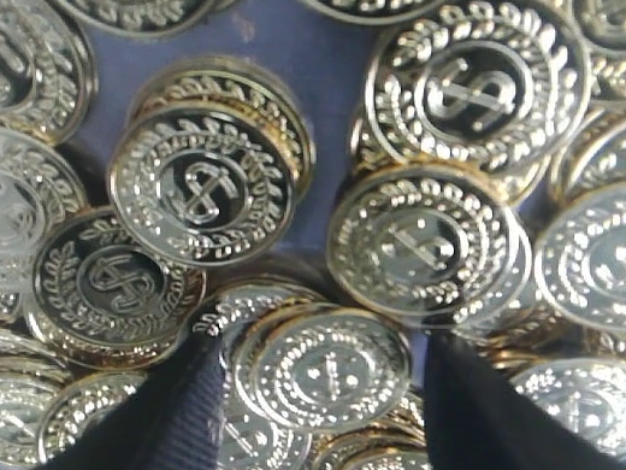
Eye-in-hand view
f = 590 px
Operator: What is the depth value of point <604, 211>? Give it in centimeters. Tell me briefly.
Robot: 9.9 cm or so.
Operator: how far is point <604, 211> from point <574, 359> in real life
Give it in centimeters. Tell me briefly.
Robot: Somewhere around 3.2 cm.
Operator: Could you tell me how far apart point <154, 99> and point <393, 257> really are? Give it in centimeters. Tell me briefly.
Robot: Just about 5.0 cm.
